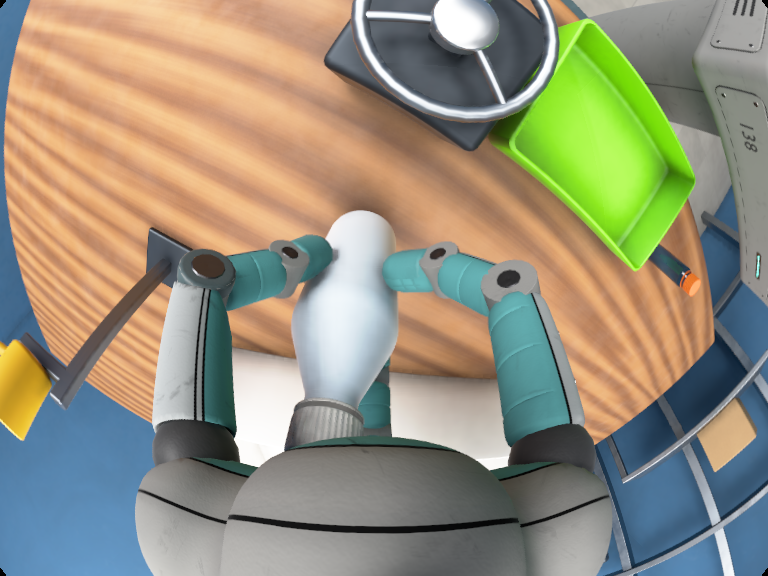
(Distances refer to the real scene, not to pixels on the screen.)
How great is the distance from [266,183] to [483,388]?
36.7cm

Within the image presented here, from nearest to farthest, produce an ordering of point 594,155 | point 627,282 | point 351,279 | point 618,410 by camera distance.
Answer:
point 351,279
point 594,155
point 627,282
point 618,410

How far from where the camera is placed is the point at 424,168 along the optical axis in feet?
0.745

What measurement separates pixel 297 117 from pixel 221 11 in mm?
135

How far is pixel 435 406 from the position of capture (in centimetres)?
33.4

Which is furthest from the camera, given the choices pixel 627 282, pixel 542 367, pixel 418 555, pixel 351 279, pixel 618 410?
pixel 618 410

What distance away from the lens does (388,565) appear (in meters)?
0.017

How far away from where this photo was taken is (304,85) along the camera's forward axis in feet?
0.602

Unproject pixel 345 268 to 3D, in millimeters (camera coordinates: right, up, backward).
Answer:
(-19, 10, -142)

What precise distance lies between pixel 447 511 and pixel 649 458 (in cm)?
185.2

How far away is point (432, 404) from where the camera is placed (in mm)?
336

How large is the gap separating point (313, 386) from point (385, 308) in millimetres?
49

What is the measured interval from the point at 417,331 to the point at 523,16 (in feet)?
1.033

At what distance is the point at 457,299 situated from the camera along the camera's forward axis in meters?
0.117

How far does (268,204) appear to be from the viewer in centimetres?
24.2

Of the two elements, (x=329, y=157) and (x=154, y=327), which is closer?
(x=329, y=157)

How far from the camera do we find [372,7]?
0.312 ft

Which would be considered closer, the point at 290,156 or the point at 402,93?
the point at 402,93

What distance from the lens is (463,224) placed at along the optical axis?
0.257m

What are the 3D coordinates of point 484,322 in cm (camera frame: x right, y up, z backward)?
(12.0, -4.1, -32.7)

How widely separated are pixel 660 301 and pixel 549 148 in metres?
0.362

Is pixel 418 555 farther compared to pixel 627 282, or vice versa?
pixel 627 282

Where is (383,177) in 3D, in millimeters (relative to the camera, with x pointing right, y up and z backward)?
(0, 94, -232)
